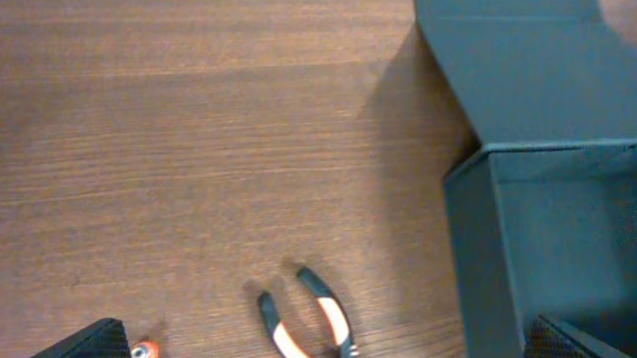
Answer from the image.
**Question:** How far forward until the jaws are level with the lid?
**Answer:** 27.6 cm

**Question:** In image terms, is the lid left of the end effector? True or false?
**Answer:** false

